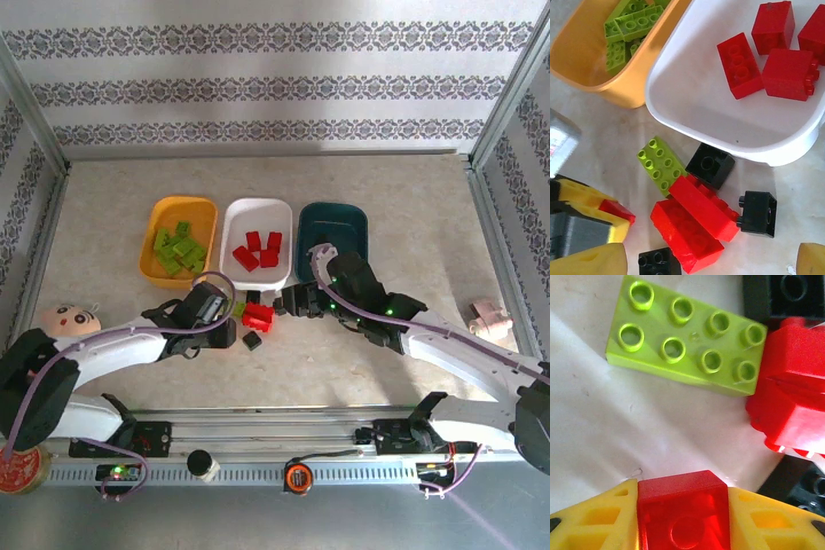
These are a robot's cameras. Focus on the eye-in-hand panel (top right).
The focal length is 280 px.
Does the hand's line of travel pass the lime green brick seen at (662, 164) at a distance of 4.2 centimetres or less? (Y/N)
N.
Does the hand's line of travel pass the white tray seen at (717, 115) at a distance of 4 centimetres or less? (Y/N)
Y.
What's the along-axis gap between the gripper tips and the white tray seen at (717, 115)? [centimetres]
Around 20.6 centimetres to go.
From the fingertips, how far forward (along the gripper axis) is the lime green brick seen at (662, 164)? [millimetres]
The lime green brick seen at (662, 164): 173 millimetres.
